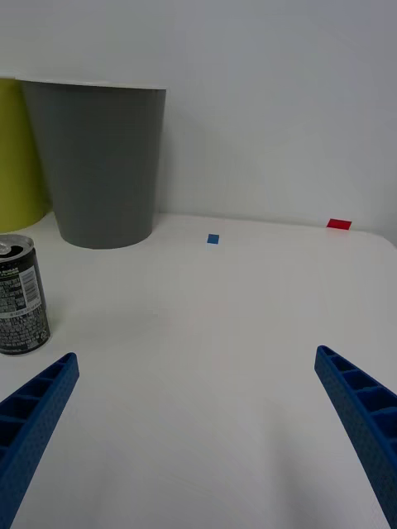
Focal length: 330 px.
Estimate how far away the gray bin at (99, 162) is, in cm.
47.0
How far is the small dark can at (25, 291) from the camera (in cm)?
31.0
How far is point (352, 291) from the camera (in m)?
0.448
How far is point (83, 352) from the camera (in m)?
0.316
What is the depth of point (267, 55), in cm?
51.2
